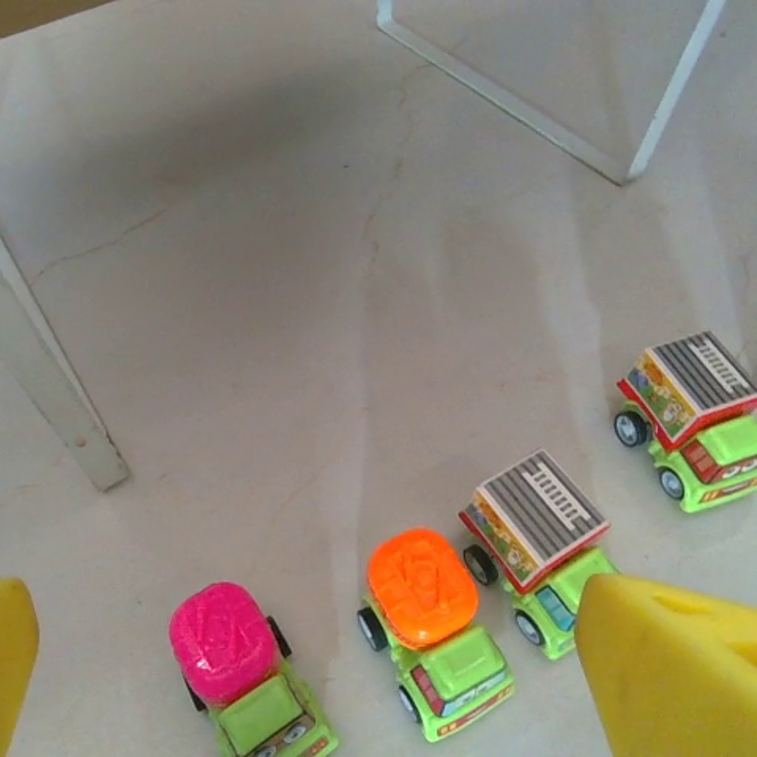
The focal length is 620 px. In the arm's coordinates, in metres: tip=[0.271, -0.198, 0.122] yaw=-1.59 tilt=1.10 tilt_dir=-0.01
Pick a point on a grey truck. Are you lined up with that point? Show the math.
Grey truck: at (689, 379)
Going straight down, the gripper lands at: (313, 706)
Offset right in the image ≈ 0.124 m
Offset up in the image ≈ 0.089 m
Image right, in the arm's axes = (cos(yaw), sin(yaw)) = (cos(-1.59), sin(-1.59)) = (-0.019, -1.000)
Image up, in the arm's axes = (-sin(yaw), cos(yaw)) = (1.000, -0.019)
Move = offset right × image right + offset up × image up = 0.124 × (-0.019, -1.000) + 0.089 × (1.000, -0.019) = (0.087, -0.126) m
Goal = tip + move = (0.271, -0.198) + (0.087, -0.126) = (0.358, -0.324) m
Length of the move = √(0.087² + (-0.126)²) = 0.153 m
Lined up (within 0.02 m)? 0.153 ≥ 0.02, so no
